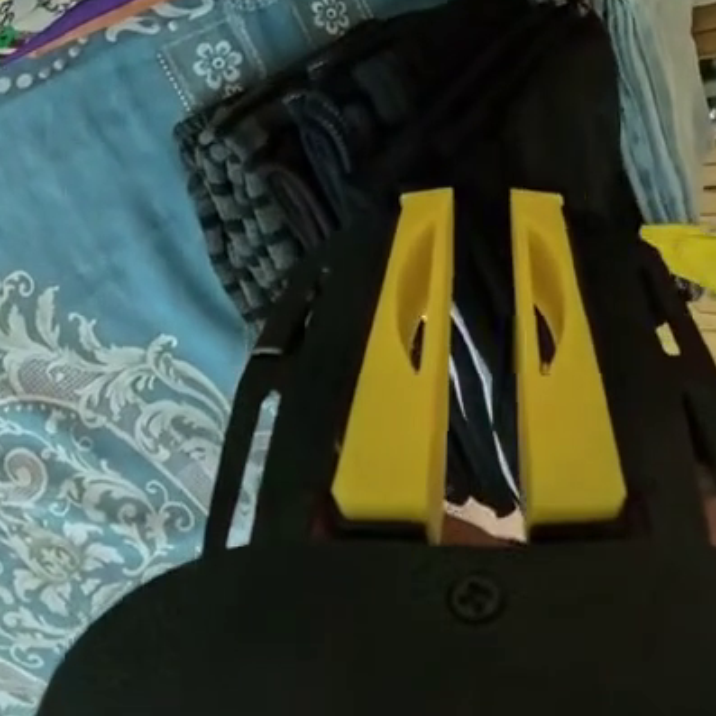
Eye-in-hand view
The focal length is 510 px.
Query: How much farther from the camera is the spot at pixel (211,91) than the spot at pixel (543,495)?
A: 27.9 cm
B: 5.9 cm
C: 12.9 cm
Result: A
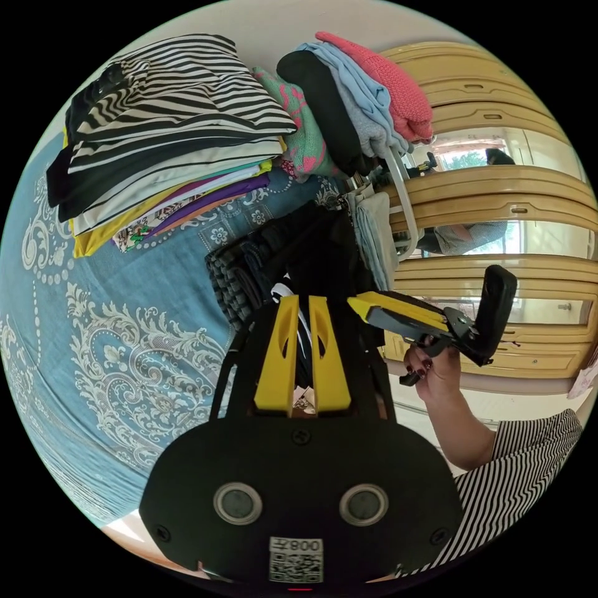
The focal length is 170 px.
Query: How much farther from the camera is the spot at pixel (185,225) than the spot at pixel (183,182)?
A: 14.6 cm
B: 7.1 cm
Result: A
